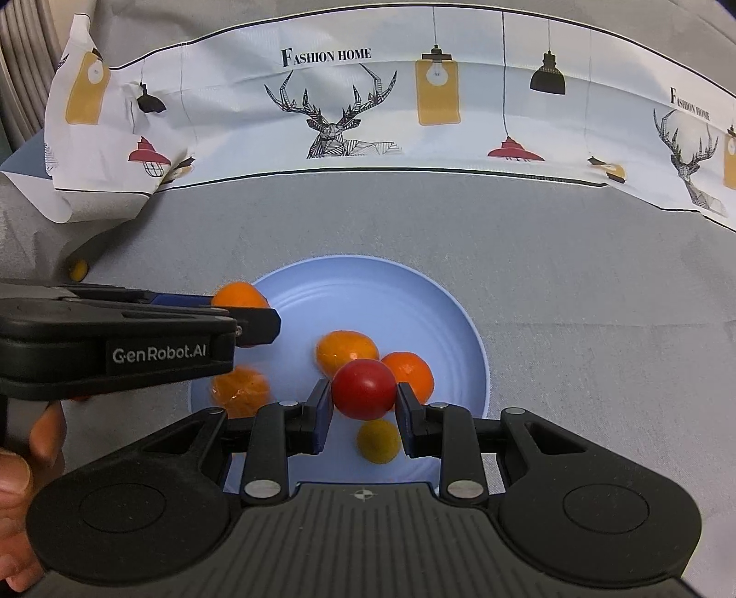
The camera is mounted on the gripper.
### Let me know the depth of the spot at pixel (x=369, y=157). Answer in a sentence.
The spot at pixel (x=369, y=157) sits 39.8 centimeters from the camera.

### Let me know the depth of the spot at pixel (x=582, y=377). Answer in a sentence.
The spot at pixel (x=582, y=377) sits 21.2 centimeters from the camera.

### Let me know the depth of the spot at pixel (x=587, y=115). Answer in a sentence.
The spot at pixel (x=587, y=115) sits 37.7 centimeters from the camera.

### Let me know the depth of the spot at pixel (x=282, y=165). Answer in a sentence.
The spot at pixel (x=282, y=165) sits 40.3 centimeters from the camera.

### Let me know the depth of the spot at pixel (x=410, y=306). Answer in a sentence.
The spot at pixel (x=410, y=306) sits 25.4 centimeters from the camera.

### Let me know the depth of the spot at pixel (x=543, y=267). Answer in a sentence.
The spot at pixel (x=543, y=267) sits 27.7 centimeters from the camera.

